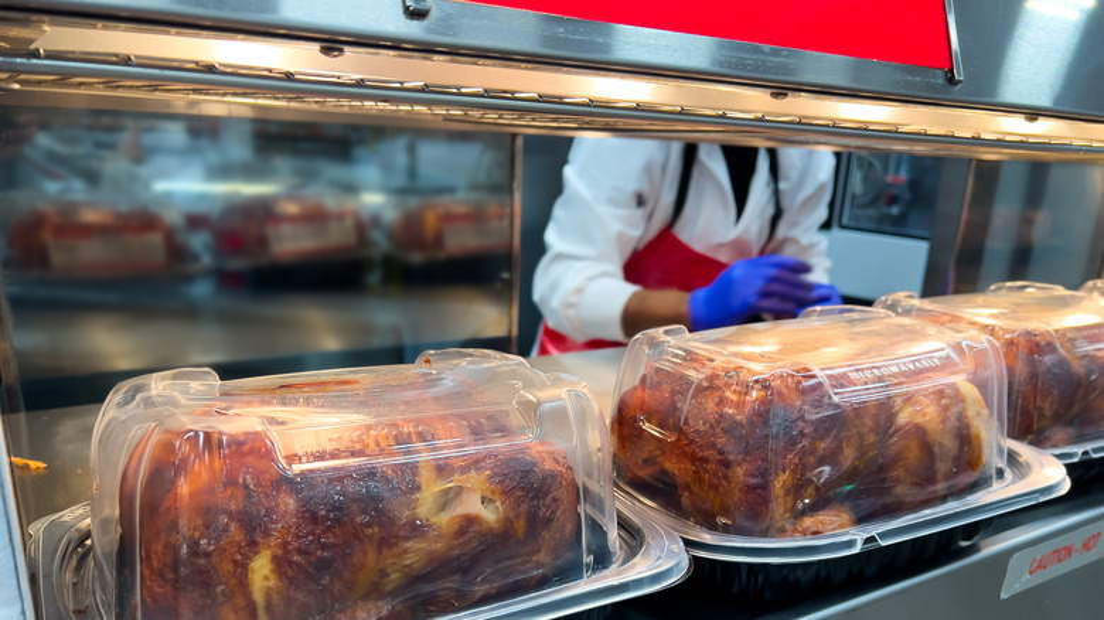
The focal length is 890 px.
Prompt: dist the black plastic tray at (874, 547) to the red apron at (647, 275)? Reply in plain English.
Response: Around 25.9 in.

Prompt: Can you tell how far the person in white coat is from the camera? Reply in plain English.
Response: 45.2 in.

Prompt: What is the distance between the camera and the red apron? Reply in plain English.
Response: It's roughly 46.9 in from the lens.

